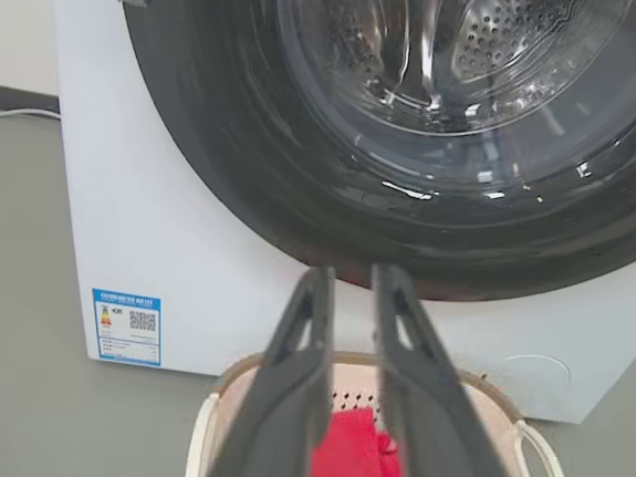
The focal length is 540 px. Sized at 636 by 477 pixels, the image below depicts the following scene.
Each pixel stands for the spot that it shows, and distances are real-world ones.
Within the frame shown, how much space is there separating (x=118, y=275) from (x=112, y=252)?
28 mm

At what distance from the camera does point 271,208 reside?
0.430 m

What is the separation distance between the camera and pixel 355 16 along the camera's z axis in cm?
38.3

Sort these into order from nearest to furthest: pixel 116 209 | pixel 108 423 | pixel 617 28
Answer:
1. pixel 617 28
2. pixel 116 209
3. pixel 108 423

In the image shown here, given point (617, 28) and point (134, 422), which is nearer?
point (617, 28)

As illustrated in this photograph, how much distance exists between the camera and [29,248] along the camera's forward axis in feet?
2.498

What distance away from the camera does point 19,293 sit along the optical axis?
2.294ft

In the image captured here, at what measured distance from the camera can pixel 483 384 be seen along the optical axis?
20.25 inches

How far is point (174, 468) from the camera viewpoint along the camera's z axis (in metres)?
0.555

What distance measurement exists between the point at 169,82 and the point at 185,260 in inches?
7.46

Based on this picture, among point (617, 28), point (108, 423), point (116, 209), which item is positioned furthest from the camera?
point (108, 423)

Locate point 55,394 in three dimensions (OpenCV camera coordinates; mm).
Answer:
(-281, 167, 604)

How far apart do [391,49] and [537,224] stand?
182 mm

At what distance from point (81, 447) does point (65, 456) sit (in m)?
0.015

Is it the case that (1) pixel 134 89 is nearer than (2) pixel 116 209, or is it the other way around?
(1) pixel 134 89

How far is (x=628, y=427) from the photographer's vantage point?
66.0cm

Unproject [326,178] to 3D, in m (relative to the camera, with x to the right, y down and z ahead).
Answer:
(0.007, -0.048, 0.423)

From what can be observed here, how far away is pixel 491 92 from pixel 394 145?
0.290ft

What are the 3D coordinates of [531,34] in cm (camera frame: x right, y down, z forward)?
(16.1, -15.4, 38.2)

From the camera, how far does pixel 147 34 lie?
1.156 ft

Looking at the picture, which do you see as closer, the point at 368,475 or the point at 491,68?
the point at 491,68

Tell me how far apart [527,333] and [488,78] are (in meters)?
0.276

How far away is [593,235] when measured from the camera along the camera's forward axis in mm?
413
